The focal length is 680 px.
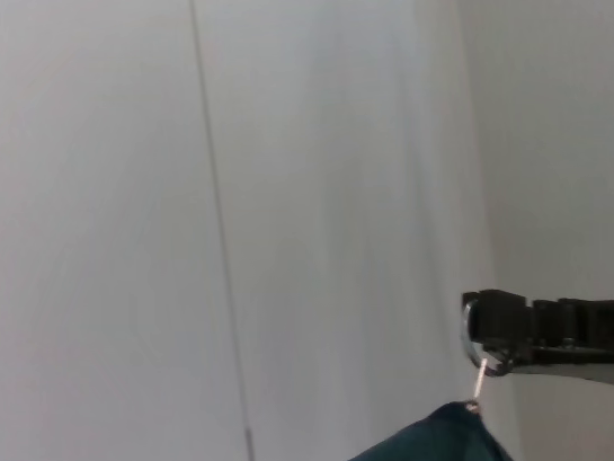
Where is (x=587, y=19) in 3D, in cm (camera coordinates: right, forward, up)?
(58.3, 145.9, 43.8)

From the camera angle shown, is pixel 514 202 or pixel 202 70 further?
pixel 514 202

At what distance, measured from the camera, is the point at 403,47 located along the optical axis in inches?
46.37

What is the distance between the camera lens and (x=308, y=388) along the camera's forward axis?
28.43 inches

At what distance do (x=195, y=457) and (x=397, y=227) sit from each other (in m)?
0.558

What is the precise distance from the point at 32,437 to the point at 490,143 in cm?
131.0

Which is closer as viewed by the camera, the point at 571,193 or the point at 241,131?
the point at 241,131

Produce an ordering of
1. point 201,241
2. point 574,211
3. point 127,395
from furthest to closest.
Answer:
point 574,211, point 201,241, point 127,395

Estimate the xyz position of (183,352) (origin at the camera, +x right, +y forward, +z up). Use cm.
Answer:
(-10.0, 55.0, -9.8)

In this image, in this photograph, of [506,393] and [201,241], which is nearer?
[201,241]

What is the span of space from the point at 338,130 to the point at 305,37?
0.121 meters

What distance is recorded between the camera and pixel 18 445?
40.8 cm

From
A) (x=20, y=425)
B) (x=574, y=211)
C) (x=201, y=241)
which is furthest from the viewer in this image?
(x=574, y=211)

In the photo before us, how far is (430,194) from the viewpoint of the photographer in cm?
119.8

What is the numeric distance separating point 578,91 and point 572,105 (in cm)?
2.9

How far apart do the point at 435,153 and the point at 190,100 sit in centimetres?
72.9

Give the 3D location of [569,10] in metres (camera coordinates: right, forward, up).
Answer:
(0.552, 1.477, 0.463)

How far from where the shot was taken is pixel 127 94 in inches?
21.15

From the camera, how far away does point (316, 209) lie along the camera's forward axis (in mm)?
793

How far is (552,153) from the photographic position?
148.5 cm

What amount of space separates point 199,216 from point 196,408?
0.531 feet

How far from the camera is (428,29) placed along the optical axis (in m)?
1.325

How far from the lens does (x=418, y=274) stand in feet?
3.533
